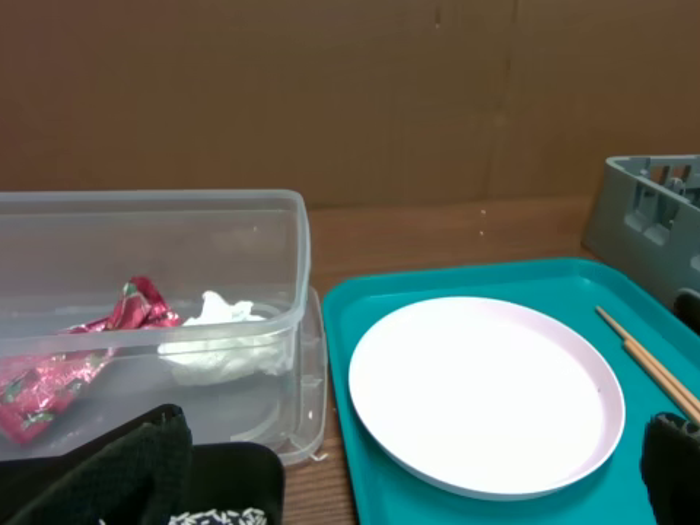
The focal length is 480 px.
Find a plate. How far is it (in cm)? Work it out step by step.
Location: (486, 395)
Endpoints: (352, 398), (623, 398)
Span in pixels = 623 - 352 = 271 px
Real span ≈ 18.2 cm
Distance = focal length × real span / span in pixels = 480 × 18.2 / 271 = 32.2 cm
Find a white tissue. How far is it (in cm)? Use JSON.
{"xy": [253, 355], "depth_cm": 24.0}
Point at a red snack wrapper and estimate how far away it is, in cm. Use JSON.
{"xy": [35, 384], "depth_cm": 23.4}
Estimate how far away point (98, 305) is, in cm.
39.5
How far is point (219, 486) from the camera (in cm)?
24.7
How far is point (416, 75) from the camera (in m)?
0.570
